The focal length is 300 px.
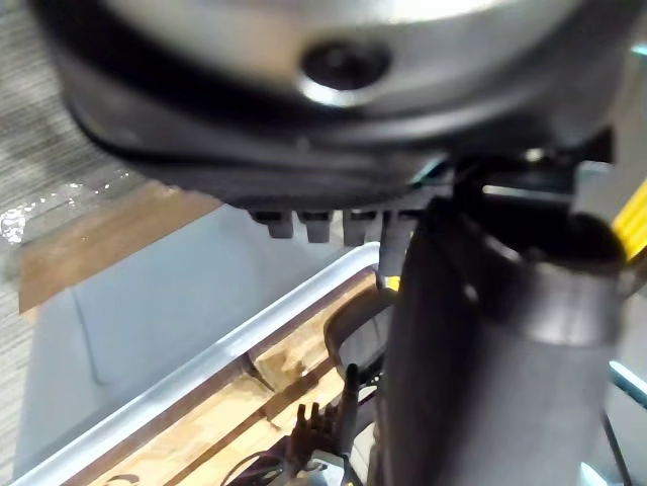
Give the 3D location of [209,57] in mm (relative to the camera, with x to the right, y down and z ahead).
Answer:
(-17, -27, 41)

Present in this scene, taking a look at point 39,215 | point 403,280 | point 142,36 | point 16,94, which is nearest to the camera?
point 142,36

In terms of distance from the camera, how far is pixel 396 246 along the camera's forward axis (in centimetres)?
10.2

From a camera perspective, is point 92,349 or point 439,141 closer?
point 439,141

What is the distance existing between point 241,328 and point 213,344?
0.03 m

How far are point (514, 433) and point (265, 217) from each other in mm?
83

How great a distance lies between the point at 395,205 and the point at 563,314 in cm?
4.1

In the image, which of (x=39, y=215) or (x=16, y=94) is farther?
(x=39, y=215)

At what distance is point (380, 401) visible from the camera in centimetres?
7.8

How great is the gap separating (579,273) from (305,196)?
49mm

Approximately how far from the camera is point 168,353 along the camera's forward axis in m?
0.36

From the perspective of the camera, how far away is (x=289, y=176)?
5.5 centimetres

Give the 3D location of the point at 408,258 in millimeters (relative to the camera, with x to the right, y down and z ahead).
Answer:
(15, 0, 64)

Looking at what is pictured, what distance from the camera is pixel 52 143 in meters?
0.57

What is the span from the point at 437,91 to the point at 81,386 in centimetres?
48.0

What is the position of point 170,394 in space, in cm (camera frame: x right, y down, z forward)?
(-18.6, 15.0, 34.0)

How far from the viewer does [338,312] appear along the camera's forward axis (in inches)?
18.22

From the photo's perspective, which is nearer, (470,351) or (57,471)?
(470,351)

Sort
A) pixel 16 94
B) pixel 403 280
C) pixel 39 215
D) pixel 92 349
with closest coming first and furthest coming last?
pixel 403 280, pixel 92 349, pixel 16 94, pixel 39 215

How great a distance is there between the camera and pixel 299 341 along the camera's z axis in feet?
1.48

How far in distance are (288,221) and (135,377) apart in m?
0.35

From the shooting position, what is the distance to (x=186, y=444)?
1.414 ft

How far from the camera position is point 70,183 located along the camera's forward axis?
0.63 m
